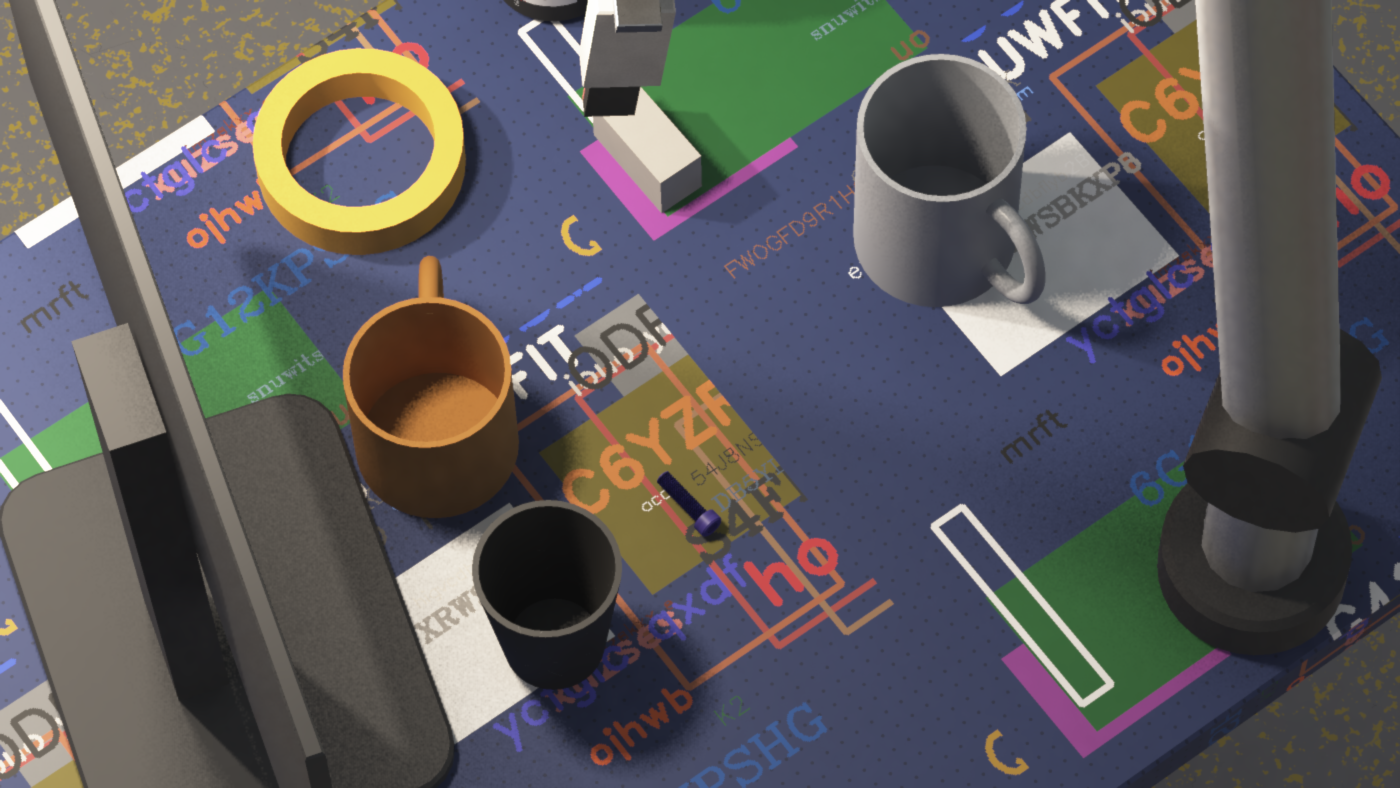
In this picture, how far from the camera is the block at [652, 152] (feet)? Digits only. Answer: 7.9
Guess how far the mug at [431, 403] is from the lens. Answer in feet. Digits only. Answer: 7.8
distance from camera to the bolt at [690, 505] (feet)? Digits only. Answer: 7.7
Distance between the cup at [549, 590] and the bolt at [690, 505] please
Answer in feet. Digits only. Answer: 0.3
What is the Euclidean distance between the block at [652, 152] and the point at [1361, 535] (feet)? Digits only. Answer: 1.3
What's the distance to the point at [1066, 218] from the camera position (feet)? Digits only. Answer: 7.9
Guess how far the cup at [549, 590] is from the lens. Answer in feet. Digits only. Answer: 7.6
